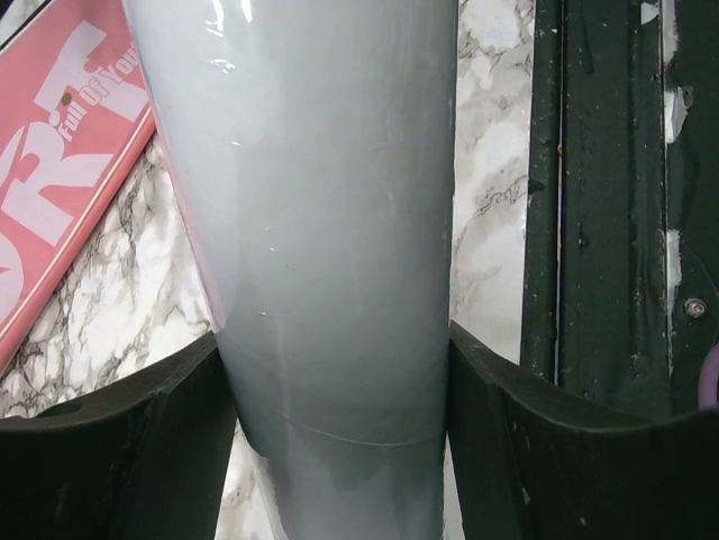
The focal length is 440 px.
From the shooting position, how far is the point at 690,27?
0.959ft

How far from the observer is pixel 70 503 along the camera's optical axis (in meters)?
0.061

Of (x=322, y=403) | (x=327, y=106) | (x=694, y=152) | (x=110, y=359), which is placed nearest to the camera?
(x=327, y=106)

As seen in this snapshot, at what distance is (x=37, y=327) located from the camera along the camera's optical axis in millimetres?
351

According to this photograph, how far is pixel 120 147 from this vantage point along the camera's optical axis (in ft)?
1.134

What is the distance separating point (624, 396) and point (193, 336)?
0.964ft

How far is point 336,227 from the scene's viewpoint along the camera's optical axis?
7.9cm

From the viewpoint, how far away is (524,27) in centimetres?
31.5

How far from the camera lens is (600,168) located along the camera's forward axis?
293 millimetres

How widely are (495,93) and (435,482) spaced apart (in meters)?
0.276

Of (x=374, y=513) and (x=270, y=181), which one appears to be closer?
(x=270, y=181)

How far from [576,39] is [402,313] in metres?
0.316

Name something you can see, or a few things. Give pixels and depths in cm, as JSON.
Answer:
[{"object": "black frame rail", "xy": [606, 225], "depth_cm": 28.7}, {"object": "tube", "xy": [326, 225], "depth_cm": 7.8}]

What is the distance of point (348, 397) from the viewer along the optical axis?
0.096 metres

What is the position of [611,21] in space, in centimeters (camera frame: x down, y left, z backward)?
(-17.8, -17.5, -30.6)

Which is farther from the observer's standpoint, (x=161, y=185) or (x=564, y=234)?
(x=161, y=185)

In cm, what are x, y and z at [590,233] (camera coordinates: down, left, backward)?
(-2.8, -15.0, -28.9)

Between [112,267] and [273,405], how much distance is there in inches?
12.07
